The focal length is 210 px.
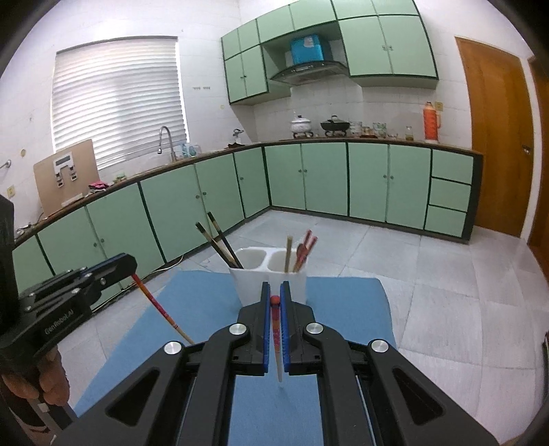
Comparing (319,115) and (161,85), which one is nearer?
(161,85)

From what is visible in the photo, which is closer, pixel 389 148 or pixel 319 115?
pixel 389 148

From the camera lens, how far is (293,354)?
0.218 feet

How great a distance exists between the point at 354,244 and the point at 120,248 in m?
1.746

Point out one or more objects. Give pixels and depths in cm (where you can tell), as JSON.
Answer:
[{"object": "white two-cup holder", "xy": [254, 271], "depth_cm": 37.3}, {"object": "matching chopstick", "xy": [276, 347]}]

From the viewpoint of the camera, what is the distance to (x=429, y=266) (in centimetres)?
114.7

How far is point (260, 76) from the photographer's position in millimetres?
1829

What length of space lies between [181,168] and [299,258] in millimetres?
1470

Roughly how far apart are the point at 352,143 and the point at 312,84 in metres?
1.079

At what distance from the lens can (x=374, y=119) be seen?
177.6cm

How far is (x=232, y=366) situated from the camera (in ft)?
0.204

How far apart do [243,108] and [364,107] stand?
5.136ft

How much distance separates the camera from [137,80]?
1.301m

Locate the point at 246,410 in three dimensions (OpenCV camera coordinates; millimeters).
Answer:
(-43, 269, 233)

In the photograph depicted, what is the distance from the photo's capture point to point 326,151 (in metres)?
1.742

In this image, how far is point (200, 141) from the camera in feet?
6.860

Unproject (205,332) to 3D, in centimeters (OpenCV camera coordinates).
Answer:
(-14.4, 20.6, 38.6)
